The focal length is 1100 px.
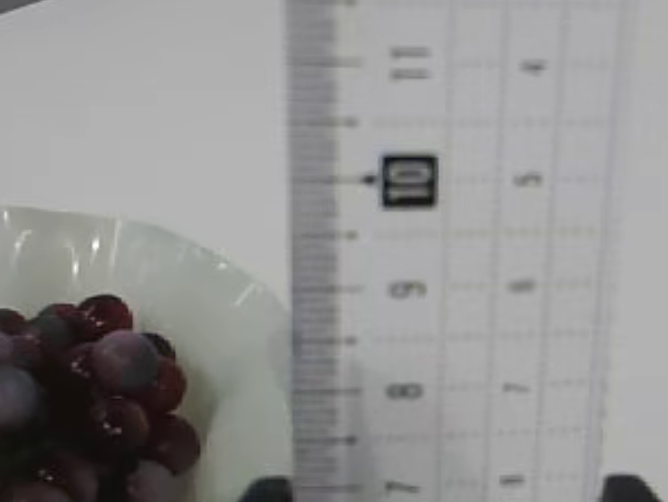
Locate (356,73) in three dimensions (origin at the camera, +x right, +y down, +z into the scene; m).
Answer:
(0.002, -0.015, 0.095)

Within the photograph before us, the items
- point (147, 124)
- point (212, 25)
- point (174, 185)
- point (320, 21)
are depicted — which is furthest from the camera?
point (212, 25)

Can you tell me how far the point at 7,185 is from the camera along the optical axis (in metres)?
0.538

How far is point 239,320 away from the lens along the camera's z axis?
1.160 feet

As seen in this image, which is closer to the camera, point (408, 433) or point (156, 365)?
point (408, 433)

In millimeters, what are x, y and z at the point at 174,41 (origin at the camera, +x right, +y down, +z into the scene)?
(-91, -121, 657)

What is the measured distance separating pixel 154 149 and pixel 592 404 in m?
0.465

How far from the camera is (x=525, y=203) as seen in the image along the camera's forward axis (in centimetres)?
9.8

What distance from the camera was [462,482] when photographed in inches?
4.15

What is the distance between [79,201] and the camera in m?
0.518

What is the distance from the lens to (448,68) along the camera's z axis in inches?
3.74

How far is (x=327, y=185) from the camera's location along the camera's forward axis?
0.097 meters

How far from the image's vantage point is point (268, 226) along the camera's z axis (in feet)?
1.579

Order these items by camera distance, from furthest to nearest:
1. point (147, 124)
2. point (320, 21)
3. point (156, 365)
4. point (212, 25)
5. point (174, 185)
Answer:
1. point (212, 25)
2. point (147, 124)
3. point (174, 185)
4. point (156, 365)
5. point (320, 21)

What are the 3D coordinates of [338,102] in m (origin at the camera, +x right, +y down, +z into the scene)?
(0.000, -0.013, 0.095)

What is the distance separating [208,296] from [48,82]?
305 millimetres

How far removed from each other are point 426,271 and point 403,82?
0.056 feet

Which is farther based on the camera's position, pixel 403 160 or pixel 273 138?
pixel 273 138

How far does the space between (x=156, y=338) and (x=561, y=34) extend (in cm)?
27.8

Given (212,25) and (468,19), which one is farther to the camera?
(212,25)

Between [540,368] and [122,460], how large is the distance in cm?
23.5

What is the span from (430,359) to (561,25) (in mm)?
32

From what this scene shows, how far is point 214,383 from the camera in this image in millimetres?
347
